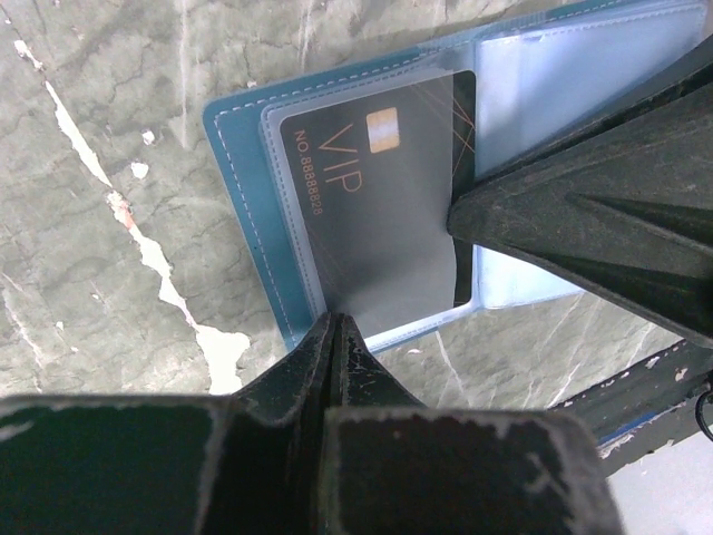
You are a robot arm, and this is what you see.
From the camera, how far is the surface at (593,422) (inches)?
10.6 inches
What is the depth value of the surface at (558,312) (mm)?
201 millimeters
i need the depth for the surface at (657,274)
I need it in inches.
4.6 inches
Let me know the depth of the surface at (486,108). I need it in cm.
12.6 centimeters
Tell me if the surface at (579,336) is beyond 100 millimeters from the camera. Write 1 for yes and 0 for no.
1
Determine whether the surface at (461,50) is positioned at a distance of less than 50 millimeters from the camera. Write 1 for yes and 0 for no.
0
